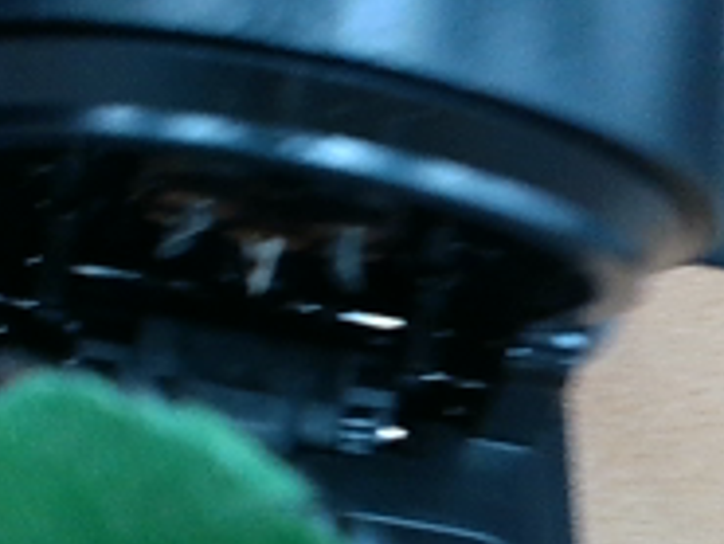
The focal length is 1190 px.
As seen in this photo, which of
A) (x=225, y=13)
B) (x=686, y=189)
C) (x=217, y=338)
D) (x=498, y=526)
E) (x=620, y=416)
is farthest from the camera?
(x=620, y=416)

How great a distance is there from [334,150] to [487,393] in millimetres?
100

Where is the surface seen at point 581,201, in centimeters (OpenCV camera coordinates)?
(2.1, -0.7, 11.8)

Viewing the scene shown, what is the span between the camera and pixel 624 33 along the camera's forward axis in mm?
117

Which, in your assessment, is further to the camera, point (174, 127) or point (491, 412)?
point (491, 412)

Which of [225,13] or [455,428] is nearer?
[225,13]

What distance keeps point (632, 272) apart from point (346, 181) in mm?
39

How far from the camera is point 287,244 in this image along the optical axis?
15.0 cm

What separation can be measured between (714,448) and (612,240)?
1.466 feet

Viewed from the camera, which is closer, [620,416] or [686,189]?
[686,189]

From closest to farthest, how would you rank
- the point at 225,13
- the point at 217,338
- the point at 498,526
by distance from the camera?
the point at 225,13 → the point at 217,338 → the point at 498,526

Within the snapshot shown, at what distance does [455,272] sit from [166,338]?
5.6 cm

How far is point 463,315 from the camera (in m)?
0.206

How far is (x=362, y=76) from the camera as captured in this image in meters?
0.106

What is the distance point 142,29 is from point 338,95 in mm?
18

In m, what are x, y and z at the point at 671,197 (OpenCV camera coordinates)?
(0.032, -0.008, 0.126)

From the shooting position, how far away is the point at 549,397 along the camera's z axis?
194 mm

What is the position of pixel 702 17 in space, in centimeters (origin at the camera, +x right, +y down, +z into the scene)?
(3.5, -2.6, 12.8)

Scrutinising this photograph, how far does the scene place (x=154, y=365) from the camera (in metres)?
0.165

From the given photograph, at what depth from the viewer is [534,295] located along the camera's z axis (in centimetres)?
17.4

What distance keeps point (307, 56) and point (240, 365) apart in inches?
3.01

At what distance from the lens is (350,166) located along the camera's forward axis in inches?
4.26

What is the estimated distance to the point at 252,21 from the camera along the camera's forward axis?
103 mm
